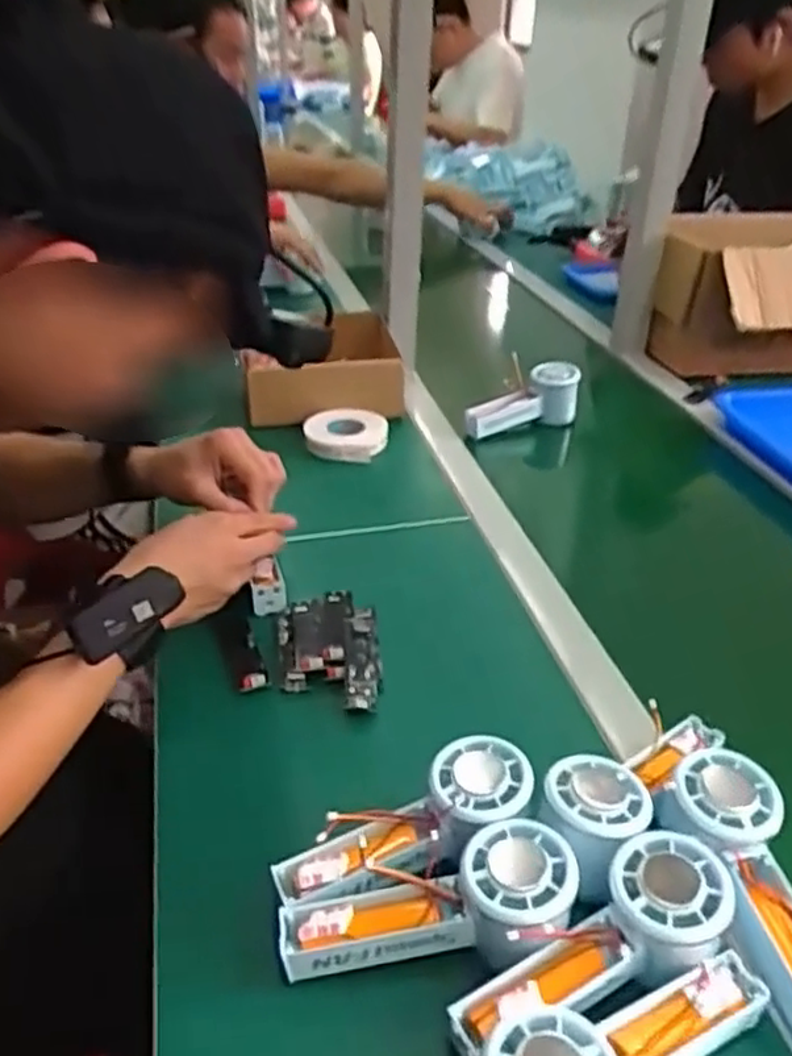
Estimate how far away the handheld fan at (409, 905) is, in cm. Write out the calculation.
Edge pixels: (285, 978), (578, 863)
Physical size ≈ 16.0 cm
Size in pixels = √((578 - 285)² + (978 - 863)²) = 315 px
Focal length ≈ 830 px
Distance from the camera = focal length × physical size / size in pixels = 830 × 16.0 / 315 = 42.2 cm
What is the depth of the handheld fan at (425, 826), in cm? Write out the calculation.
Edge pixels: (280, 902), (528, 760)
Physical size ≈ 15.8 cm
Size in pixels = √((528 - 280)² + (902 - 760)²) = 286 px
Distance from the camera = focal length × physical size / size in pixels = 830 × 15.8 / 286 = 45.9 cm
